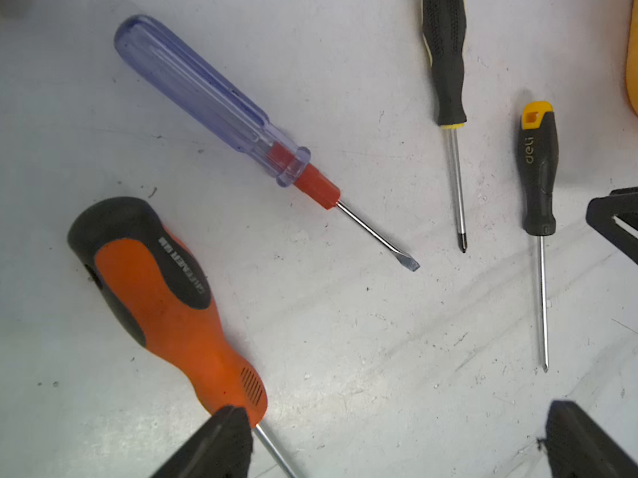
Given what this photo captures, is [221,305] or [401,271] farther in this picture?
[401,271]

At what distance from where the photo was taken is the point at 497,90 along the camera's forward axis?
23.6 cm

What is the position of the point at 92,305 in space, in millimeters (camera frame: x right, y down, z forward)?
(-83, 22, 164)

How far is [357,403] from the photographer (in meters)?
0.215

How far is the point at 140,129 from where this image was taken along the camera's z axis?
16.3 centimetres

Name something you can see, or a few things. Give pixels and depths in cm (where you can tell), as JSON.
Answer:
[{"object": "clear blue-handled screwdriver", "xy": [202, 96]}, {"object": "orange-handled screwdriver", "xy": [165, 309], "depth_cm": 14.6}]

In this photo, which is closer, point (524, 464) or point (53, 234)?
point (53, 234)

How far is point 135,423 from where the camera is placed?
0.175m

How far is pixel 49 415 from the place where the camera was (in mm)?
164

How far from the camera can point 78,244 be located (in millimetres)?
143

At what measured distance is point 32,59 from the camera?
0.149m

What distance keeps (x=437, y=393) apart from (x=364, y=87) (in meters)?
0.177

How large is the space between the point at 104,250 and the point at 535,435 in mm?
304

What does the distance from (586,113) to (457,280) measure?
18.5 centimetres

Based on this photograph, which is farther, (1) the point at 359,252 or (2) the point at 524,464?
(2) the point at 524,464

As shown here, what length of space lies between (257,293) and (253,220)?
3.2 centimetres

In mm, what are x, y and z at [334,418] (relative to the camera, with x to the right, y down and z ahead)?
(10, 86, 210)

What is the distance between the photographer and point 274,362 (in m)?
0.195
